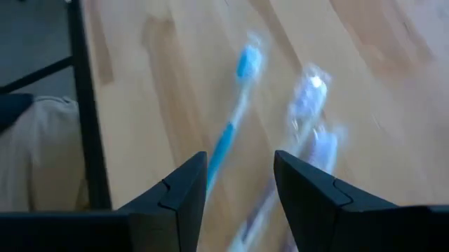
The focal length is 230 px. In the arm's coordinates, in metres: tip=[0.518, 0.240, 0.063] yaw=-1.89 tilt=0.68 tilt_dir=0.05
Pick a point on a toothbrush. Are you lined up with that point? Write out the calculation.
Toothbrush: pixel (251, 60)
Spot straight below the gripper: (262, 170)
Gap right in the image ~ -0.005 m
Gap up in the image ~ 0.089 m
Image right, in the arm's axes = (cos(yaw), sin(yaw)) = (cos(-1.89), sin(-1.89)) = (-0.314, -0.949)
Image up, in the arm's axes = (-sin(yaw), cos(yaw)) = (0.949, -0.314)
Move = gap right * image right + gap up * image up = -0.005 * (-0.314, -0.949) + 0.089 * (0.949, -0.314) = (0.086, -0.023) m
Target = tip + move = (0.518, 0.240) + (0.086, -0.023) = (0.604, 0.217) m
Distance to move = sqrt(0.086**2 + (-0.023)**2) = 0.089 m
Lined up (within 0.02 m)? 0.089 >= 0.02, so no
